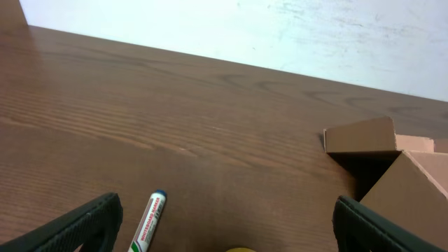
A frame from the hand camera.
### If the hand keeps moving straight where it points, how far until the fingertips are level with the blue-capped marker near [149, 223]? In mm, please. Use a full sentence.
Along the tool axis, the blue-capped marker near [149, 223] sits beyond the tool tip by 82 millimetres.

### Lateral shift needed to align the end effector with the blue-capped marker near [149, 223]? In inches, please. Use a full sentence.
Compared with the fingertips, the blue-capped marker near [149, 223] sits off to the side by 2.9 inches to the left.

